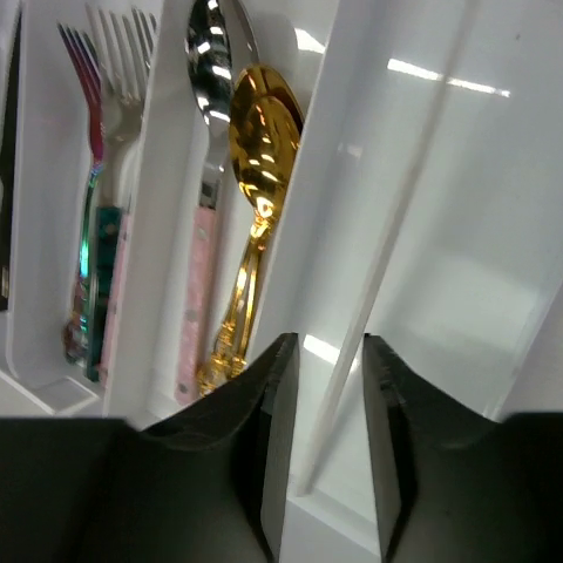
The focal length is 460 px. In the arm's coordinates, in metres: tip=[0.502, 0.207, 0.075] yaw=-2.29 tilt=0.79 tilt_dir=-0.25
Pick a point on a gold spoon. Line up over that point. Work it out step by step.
Gold spoon: at (264, 131)
Going straight down, the gripper lands at: (391, 303)
Offset right in the image ~ -0.046 m
Offset up in the image ~ 0.073 m
Image right, in the arm's axes = (cos(yaw), sin(yaw)) = (cos(-2.29), sin(-2.29)) = (-0.659, -0.752)
Image up, in the arm's axes = (-sin(yaw), cos(yaw)) = (0.752, -0.659)
Move = offset right * image right + offset up * image up = -0.046 * (-0.659, -0.752) + 0.073 * (0.752, -0.659) = (0.085, -0.014) m
Goal = tip + move = (0.502, 0.207) + (0.085, -0.014) = (0.587, 0.193) m
Length of the move = sqrt(0.085**2 + (-0.014)**2) = 0.086 m
Lined up already (within 0.02 m)? 0.086 >= 0.02, so no
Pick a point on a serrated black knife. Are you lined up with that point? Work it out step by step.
Serrated black knife: at (6, 161)
Going straight down, the gripper lands at: (391, 303)
Offset right in the image ~ -0.259 m
Offset up in the image ~ 0.073 m
Image right, in the arm's axes = (cos(yaw), sin(yaw)) = (cos(-2.29), sin(-2.29)) = (-0.659, -0.752)
Image up, in the arm's axes = (-sin(yaw), cos(yaw)) = (0.752, -0.659)
Move = offset right * image right + offset up * image up = -0.259 * (-0.659, -0.752) + 0.073 * (0.752, -0.659) = (0.226, 0.147) m
Goal = tip + move = (0.502, 0.207) + (0.226, 0.147) = (0.728, 0.354) m
Length of the move = sqrt(0.226**2 + 0.147**2) = 0.270 m
Lined up (within 0.02 m)? 0.270 >= 0.02, so no
